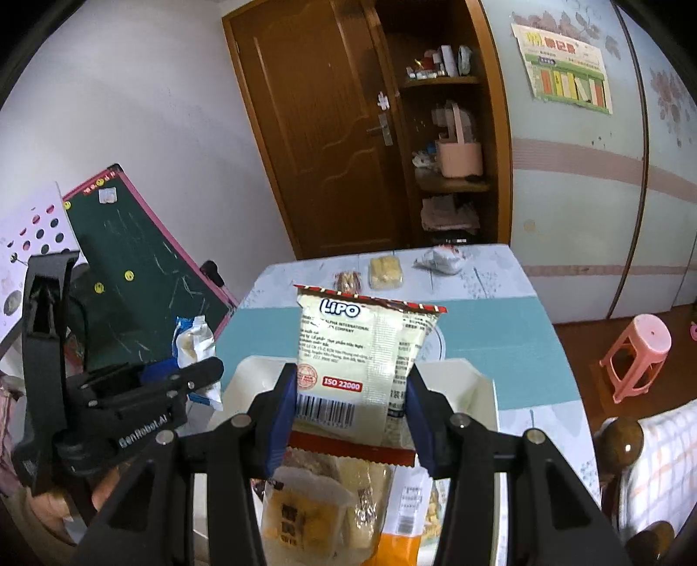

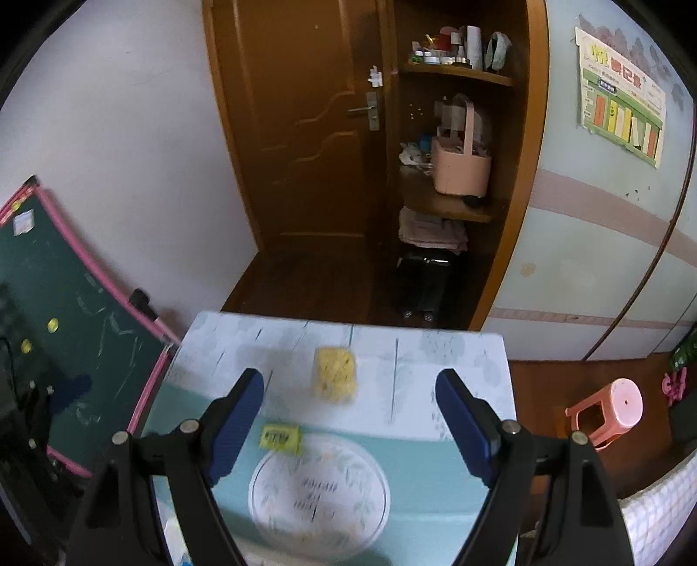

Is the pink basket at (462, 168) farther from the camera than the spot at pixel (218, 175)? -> No
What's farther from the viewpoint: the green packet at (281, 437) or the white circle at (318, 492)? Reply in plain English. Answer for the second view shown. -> Of the green packet at (281, 437) and the white circle at (318, 492), the camera is farther from the green packet.
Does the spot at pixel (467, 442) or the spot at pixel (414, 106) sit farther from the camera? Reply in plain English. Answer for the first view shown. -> Seen from the camera, of the spot at pixel (467, 442) and the spot at pixel (414, 106) the further one is the spot at pixel (414, 106).
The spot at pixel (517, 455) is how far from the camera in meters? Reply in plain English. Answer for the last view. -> The photo places the spot at pixel (517, 455) at a depth of 0.056 m.
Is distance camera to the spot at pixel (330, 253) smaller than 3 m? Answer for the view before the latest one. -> Yes
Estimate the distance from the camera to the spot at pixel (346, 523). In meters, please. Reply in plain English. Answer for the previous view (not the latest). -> From the lens, the spot at pixel (346, 523) is about 0.189 m away.
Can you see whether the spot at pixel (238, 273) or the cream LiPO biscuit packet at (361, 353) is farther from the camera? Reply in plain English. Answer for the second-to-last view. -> Between the spot at pixel (238, 273) and the cream LiPO biscuit packet at (361, 353), the one lying at greater depth is the spot at pixel (238, 273).
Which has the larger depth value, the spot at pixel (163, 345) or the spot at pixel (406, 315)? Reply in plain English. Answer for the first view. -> Seen from the camera, of the spot at pixel (163, 345) and the spot at pixel (406, 315) the further one is the spot at pixel (163, 345).
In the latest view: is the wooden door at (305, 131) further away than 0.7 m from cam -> Yes
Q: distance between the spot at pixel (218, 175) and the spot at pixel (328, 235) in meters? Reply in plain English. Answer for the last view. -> As the crow flies, the spot at pixel (218, 175) to the spot at pixel (328, 235) is 0.735 m.
